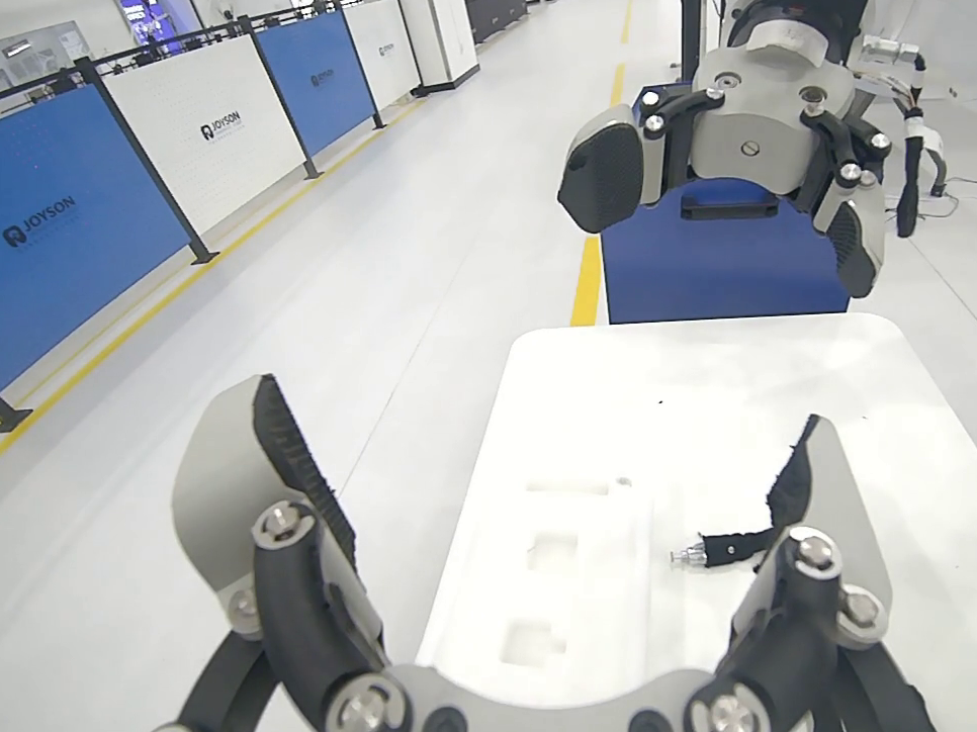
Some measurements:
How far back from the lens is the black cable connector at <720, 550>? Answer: 47.8 cm
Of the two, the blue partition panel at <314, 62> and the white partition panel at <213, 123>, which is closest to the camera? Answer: the white partition panel
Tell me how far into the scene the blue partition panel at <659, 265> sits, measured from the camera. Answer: 81.3 cm
